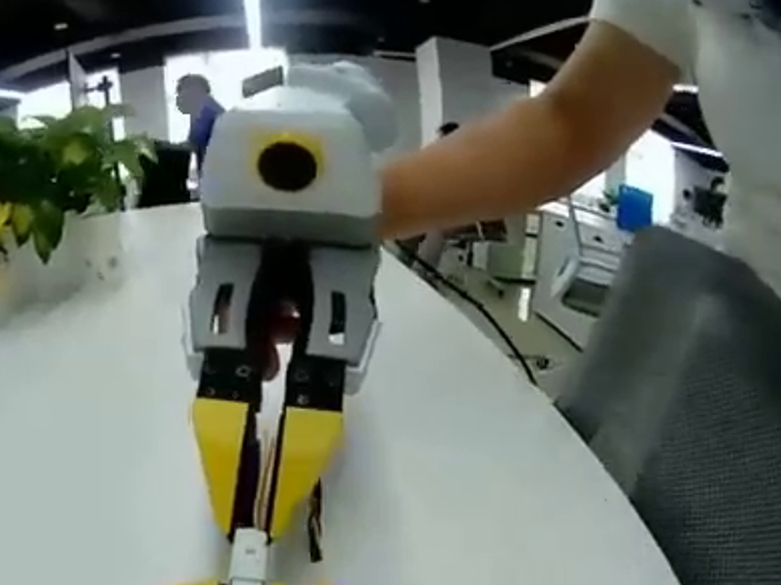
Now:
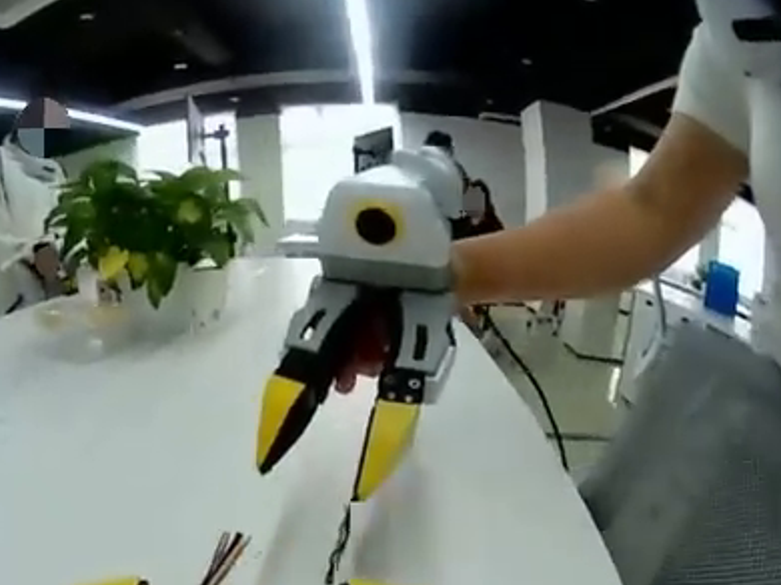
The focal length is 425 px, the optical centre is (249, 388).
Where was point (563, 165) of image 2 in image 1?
[461, 98]
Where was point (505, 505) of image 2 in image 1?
[483, 430]
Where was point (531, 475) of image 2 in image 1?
[499, 395]
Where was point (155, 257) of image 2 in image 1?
[39, 206]
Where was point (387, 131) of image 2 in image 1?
[277, 70]
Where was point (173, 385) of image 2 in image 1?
[74, 345]
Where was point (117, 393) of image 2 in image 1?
[13, 365]
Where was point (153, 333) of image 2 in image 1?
[47, 293]
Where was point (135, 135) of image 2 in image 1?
[16, 103]
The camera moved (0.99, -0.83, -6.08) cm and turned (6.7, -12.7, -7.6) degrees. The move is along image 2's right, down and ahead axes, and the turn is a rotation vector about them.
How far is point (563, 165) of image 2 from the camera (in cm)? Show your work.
Match in image 1: (461, 98)
Lens distortion: too large to triangulate
Depth ≈ 316.0 cm
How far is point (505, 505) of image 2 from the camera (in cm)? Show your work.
Match in image 1: (483, 430)
Lens distortion: too large to triangulate
Depth ≈ 27.3 cm
